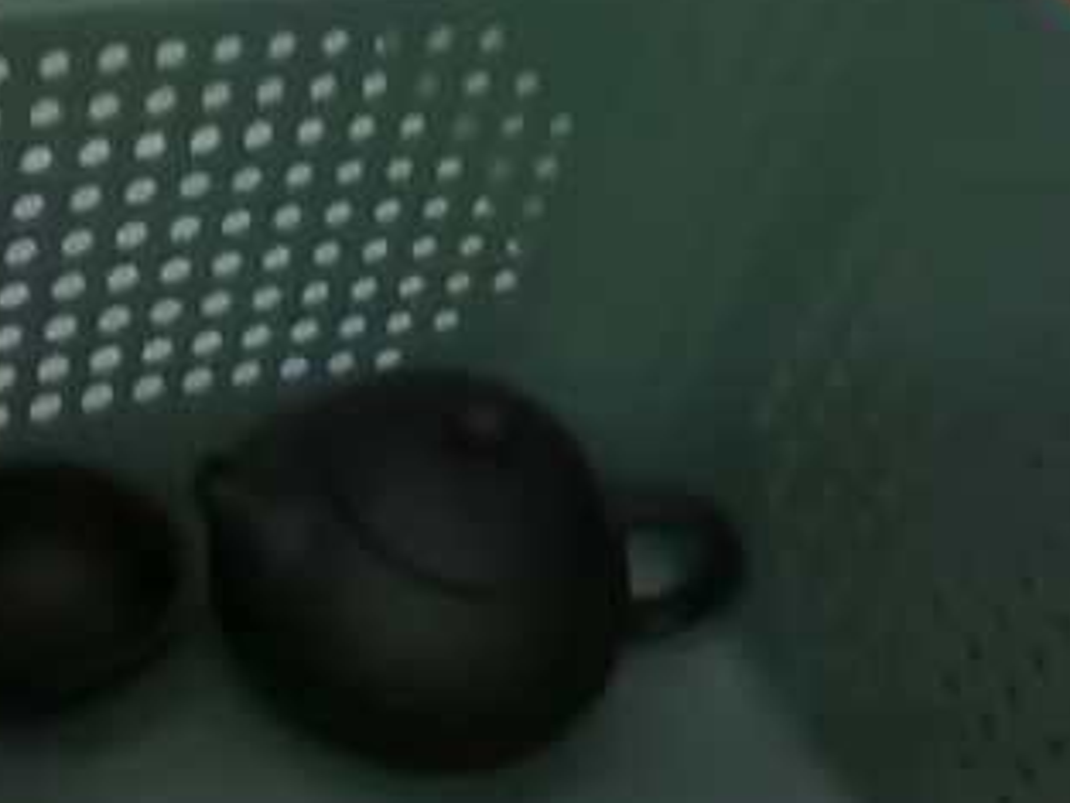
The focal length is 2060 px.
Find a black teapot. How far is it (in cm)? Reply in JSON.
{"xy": [432, 603], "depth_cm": 36.2}
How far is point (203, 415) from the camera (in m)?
0.394
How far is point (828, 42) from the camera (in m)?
0.364
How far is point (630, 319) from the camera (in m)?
0.414
